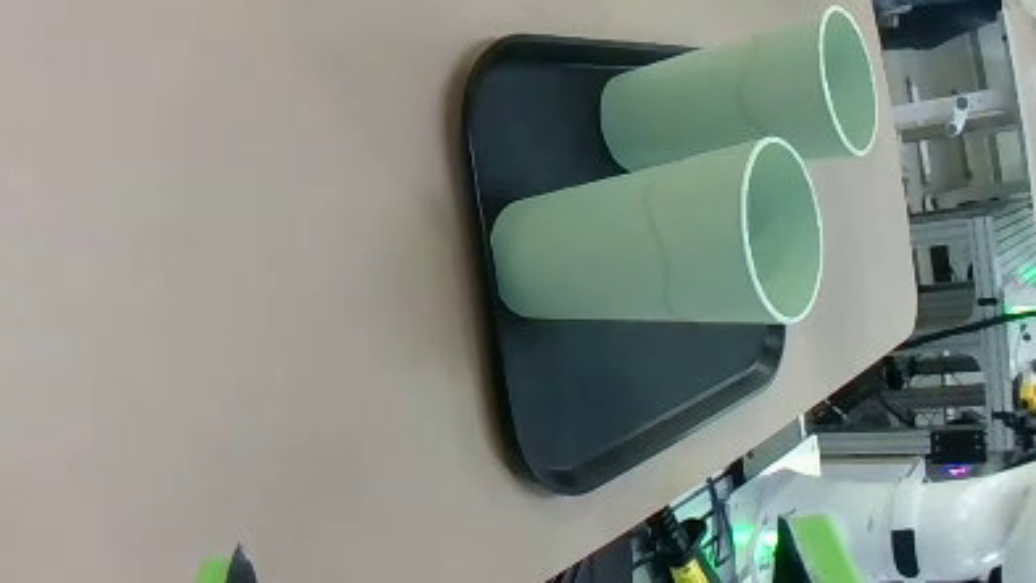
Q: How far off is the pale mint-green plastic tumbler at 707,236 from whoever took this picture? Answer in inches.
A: Its depth is about 16.1 inches.
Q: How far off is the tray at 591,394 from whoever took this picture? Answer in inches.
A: Its depth is about 22.3 inches.
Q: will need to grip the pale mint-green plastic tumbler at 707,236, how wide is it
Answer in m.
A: About 0.072 meters.
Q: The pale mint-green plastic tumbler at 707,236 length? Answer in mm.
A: Roughly 169 millimeters at its longest.
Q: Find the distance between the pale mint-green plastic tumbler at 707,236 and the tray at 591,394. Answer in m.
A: My estimate is 0.189 meters.
